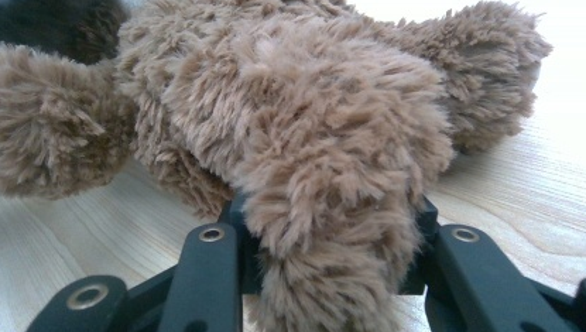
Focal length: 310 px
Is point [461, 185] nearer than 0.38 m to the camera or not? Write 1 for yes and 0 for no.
1
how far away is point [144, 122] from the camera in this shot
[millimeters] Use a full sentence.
The camera sees point [144, 122] at a depth of 147 mm.
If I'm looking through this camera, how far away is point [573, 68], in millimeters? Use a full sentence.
The camera sees point [573, 68] at a depth of 193 mm.
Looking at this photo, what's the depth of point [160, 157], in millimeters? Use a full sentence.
Looking through the camera, point [160, 157] is about 148 mm away.
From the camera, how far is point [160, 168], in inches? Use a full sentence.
Relative to the camera, point [160, 168] sits at a depth of 6.0 in.
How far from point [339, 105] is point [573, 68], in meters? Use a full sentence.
In the real scene, point [573, 68] and point [339, 105] are separated by 0.208 m, point to point.
